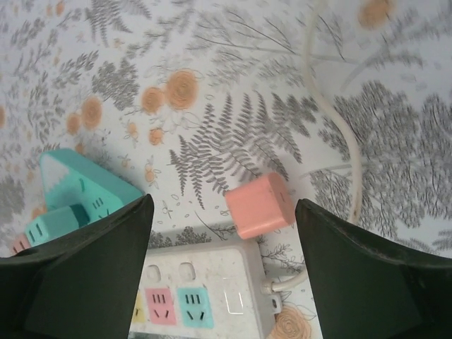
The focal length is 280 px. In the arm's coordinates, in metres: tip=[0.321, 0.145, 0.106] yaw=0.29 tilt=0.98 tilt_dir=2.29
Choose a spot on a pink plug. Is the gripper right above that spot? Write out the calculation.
Pink plug: at (261, 205)
Going straight down, the gripper lands at: (271, 194)
Offset right in the picture ≈ -0.008 m
Offset up in the picture ≈ -0.009 m
Picture right, in the arm's axes = (cos(yaw), sin(yaw)) = (cos(0.29), sin(0.29)) = (0.958, 0.286)
Picture up, in the arm's axes = (-sin(yaw), cos(yaw)) = (-0.286, 0.958)
Move = offset right · picture right + offset up · picture up = -0.008 · (0.958, 0.286) + (-0.009) · (-0.286, 0.958) = (-0.005, -0.011) m
Goal = tip + move = (0.321, 0.145) + (-0.005, -0.011) = (0.316, 0.134) m
Distance to move = √((-0.005)² + (-0.011)²) = 0.012 m
Lined up (within 0.02 m)? 0.012 < 0.02, so yes
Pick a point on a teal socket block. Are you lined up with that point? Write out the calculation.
Teal socket block: at (52, 225)
Going straight down, the gripper lands at: (271, 194)
Offset right in the picture ≈ -0.209 m
Offset up in the picture ≈ -0.040 m
Picture right, in the arm's axes = (cos(yaw), sin(yaw)) = (cos(0.29), sin(0.29)) = (0.958, 0.286)
Picture up, in the arm's axes = (-sin(yaw), cos(yaw)) = (-0.286, 0.958)
Move = offset right · picture right + offset up · picture up = -0.209 · (0.958, 0.286) + (-0.040) · (-0.286, 0.958) = (-0.189, -0.098) m
Goal = tip + move = (0.321, 0.145) + (-0.189, -0.098) = (0.132, 0.047) m
Distance to move = √((-0.189)² + (-0.098)²) = 0.213 m
Lined up (within 0.02 m)? 0.213 ≥ 0.02, so no
